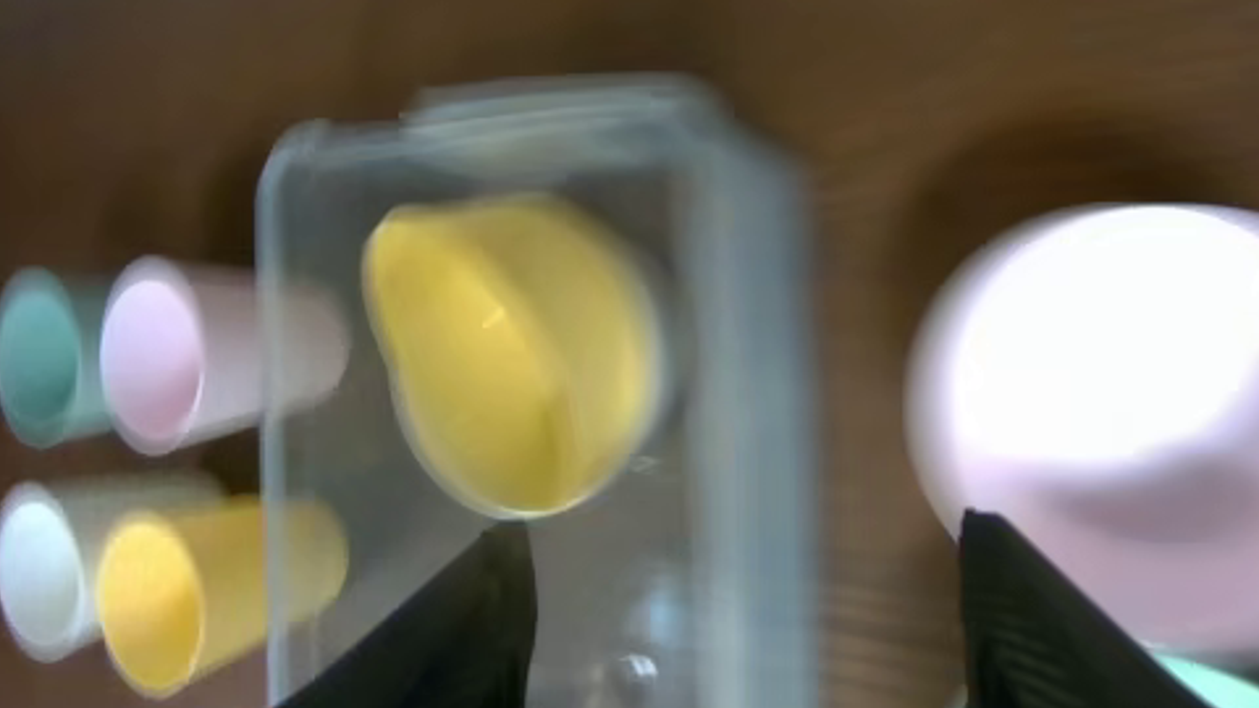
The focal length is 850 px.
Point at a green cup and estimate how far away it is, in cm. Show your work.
Location: (48, 315)
Endpoints: (48, 273), (52, 443)
Size in the image = sqrt((52 - 48)**2 + (443 - 273)**2) = 170 px
Physical size ~ 8.5 cm
Distance = focal length * physical size / size in the image = 850 * 8.5 / 170 = 42.5 cm
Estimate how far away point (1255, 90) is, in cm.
26.0
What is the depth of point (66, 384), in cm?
43.8
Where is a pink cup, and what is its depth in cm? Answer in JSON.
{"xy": [184, 368], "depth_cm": 39.6}
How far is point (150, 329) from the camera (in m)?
0.395
